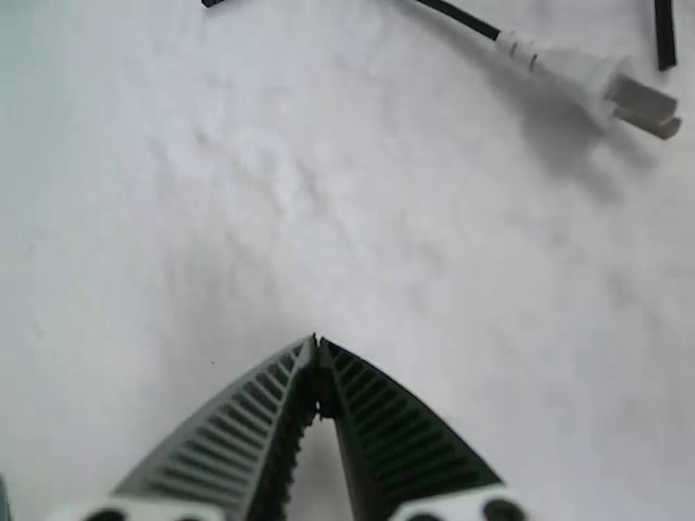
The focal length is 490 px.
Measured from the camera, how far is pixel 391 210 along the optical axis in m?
0.158

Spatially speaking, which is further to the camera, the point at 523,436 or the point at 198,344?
the point at 198,344

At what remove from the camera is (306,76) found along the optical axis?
0.177 meters

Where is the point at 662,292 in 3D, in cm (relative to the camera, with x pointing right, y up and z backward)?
(8.0, -0.8, -12.6)

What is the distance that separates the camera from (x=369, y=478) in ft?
0.282

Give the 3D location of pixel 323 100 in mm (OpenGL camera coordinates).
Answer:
(-9, 56, -173)

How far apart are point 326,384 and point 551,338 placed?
0.209 feet

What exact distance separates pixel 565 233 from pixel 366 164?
65mm

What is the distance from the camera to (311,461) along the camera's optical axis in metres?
0.157

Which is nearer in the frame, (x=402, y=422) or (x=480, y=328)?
(x=402, y=422)

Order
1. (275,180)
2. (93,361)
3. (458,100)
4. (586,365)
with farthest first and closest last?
1. (93,361)
2. (275,180)
3. (458,100)
4. (586,365)

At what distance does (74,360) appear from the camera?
0.203 meters

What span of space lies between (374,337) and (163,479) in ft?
0.273

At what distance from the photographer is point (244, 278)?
176 mm

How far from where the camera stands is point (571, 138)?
5.49 inches

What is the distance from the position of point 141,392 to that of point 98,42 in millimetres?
157

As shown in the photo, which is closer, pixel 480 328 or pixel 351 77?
pixel 480 328

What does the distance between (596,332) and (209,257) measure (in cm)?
13.1

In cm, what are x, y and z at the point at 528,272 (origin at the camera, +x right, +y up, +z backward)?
(5.1, -0.4, -13.9)

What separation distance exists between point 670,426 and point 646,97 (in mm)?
81

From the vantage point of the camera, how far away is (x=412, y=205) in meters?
0.155

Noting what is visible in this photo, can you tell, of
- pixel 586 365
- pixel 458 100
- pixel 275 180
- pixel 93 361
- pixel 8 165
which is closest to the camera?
pixel 586 365

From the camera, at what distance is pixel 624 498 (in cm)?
12.3
